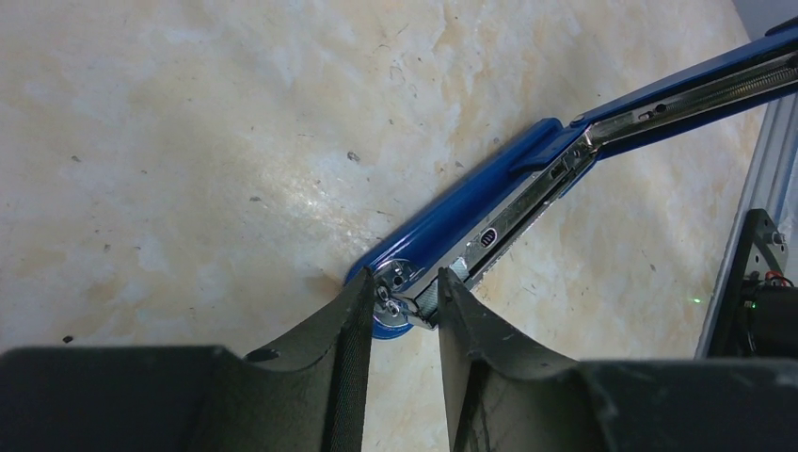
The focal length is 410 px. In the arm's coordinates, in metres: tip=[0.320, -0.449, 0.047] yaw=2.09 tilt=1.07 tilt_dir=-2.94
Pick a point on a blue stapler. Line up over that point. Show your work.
Blue stapler: pixel (461, 233)
Spot straight below the gripper: (393, 278)
Error right in the image ≈ 0.033 m
Error up in the image ≈ 0.019 m
Image right, in the arm's axes = (cos(yaw), sin(yaw)) = (cos(2.09), sin(2.09)) = (-0.496, 0.868)
Image up, in the arm's axes = (-sin(yaw), cos(yaw)) = (-0.868, -0.496)
Move = error right × image right + error up × image up = 0.033 × (-0.496, 0.868) + 0.019 × (-0.868, -0.496) = (-0.033, 0.019) m
Goal = tip + move = (0.320, -0.449) + (-0.033, 0.019) = (0.287, -0.430) m
Length of the move = √((-0.033)² + 0.019²) = 0.038 m
Lined up to begin with (within 0.02 m)? 0.038 ≥ 0.02, so no
